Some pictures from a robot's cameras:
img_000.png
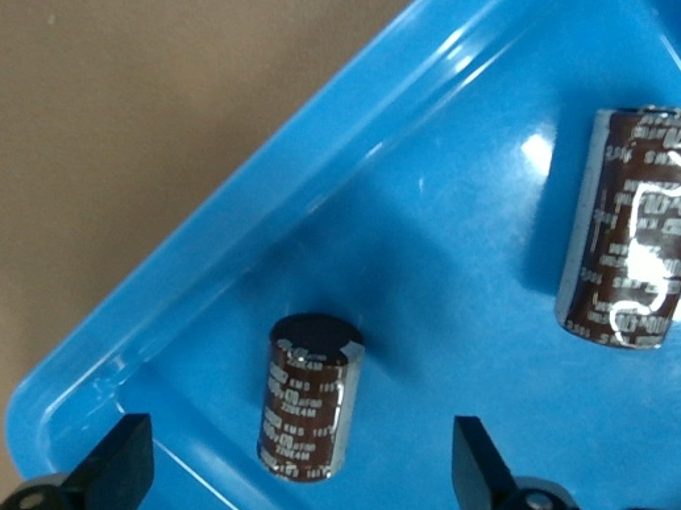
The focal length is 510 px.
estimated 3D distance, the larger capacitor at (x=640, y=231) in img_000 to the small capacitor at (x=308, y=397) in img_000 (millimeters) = 100
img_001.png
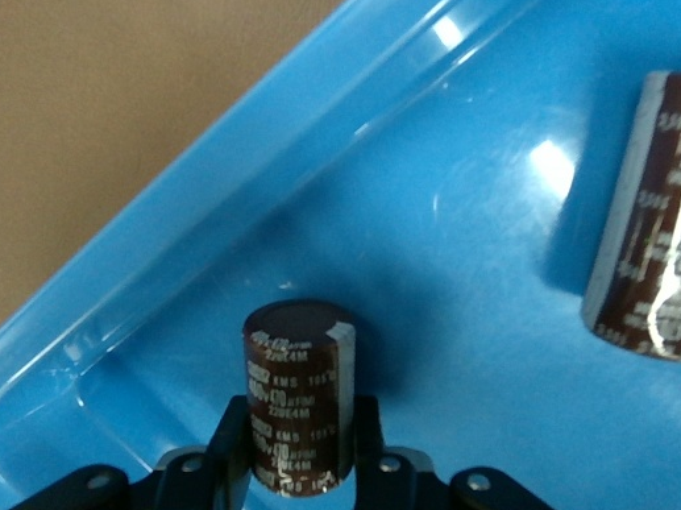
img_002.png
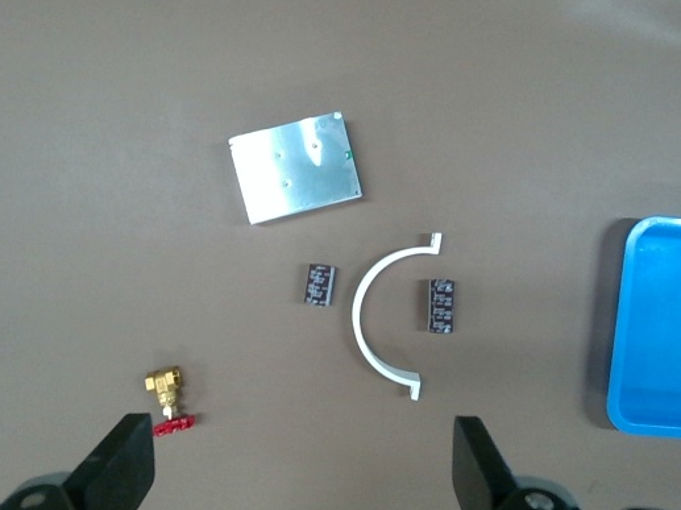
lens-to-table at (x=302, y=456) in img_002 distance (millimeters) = 631
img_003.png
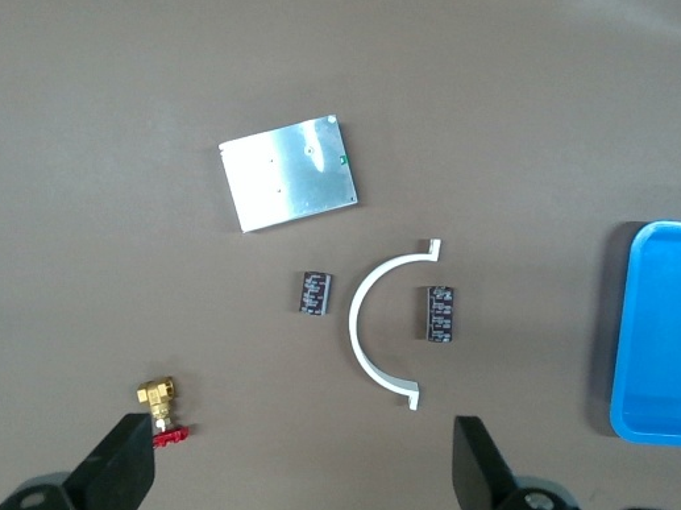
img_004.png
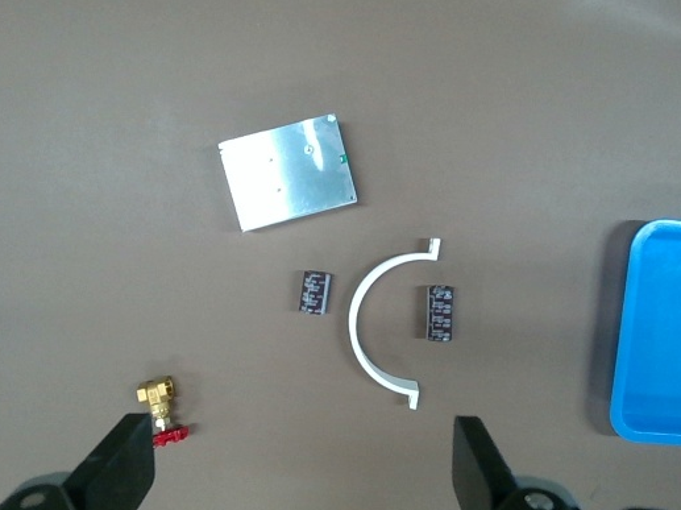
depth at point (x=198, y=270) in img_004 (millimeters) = 596
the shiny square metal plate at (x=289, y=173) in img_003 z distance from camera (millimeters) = 551
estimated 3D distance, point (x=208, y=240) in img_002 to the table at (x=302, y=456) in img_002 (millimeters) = 289
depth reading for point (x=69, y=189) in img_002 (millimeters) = 601
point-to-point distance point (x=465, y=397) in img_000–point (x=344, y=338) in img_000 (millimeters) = 53
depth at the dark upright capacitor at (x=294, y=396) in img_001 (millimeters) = 128
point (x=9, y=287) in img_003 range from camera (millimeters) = 588
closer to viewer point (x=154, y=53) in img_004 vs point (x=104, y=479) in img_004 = point (x=104, y=479) in img_004
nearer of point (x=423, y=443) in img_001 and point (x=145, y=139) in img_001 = point (x=145, y=139) in img_001
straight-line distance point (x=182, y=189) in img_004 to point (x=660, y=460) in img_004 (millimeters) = 672
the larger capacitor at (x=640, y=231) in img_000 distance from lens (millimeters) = 128
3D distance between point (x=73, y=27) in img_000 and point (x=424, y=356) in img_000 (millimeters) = 150
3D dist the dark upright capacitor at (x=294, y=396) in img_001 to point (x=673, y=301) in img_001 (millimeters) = 89
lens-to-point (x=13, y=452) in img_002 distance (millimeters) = 615
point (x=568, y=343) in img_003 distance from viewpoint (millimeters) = 620
